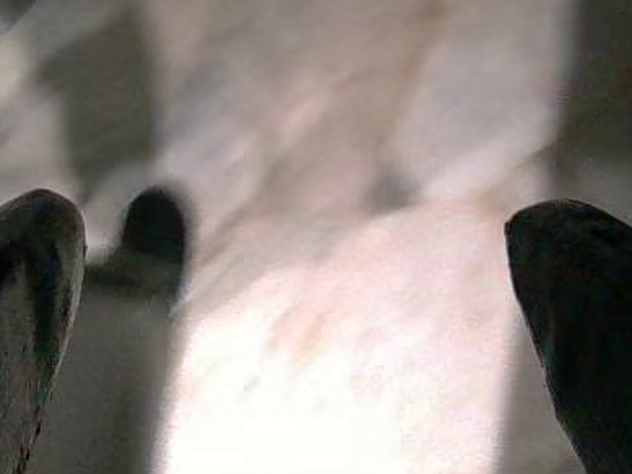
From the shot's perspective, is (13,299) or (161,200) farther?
(161,200)

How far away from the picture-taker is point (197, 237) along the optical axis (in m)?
0.61

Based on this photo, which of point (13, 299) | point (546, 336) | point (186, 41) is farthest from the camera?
point (186, 41)

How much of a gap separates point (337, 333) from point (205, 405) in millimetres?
141

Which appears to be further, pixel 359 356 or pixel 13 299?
pixel 359 356

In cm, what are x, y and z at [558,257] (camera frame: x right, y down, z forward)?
(3.1, 0.2, 9.1)

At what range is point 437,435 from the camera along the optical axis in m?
0.67

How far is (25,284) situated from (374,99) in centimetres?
56.6

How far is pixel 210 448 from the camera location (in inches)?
24.98

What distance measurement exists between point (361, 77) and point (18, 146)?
32.2cm

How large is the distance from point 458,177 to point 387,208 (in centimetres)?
7.4

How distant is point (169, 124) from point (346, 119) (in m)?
0.16

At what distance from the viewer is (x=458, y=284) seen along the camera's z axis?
25.61 inches

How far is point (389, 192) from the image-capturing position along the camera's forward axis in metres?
0.63

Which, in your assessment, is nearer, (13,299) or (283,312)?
(13,299)

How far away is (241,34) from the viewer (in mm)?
592

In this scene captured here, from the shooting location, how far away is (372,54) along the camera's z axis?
0.61 meters

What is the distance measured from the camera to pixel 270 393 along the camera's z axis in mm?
637

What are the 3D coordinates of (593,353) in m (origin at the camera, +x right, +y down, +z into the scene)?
(0.033, 0.014, 0.084)

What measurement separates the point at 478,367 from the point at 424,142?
0.22 metres

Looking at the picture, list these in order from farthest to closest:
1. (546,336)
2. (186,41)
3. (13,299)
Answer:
1. (186,41)
2. (546,336)
3. (13,299)

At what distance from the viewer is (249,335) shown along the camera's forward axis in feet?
2.05

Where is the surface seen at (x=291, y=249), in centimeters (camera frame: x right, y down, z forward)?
(-2.4, 1.1, 62.1)
